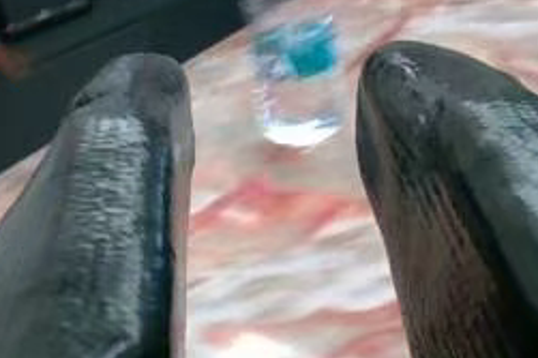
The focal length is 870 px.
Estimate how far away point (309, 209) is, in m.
0.453
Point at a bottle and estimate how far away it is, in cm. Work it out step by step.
Pixel: (296, 73)
Edges: (251, 32), (332, 25)
Span in pixels = √((332 − 251)² + (32 − 25)²) = 81 px
Physical span ≈ 4.8 cm
Depth = focal length × physical span ÷ span in pixels = 870 × 4.8 ÷ 81 = 51.6 cm
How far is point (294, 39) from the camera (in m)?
0.502
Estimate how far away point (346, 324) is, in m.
0.361
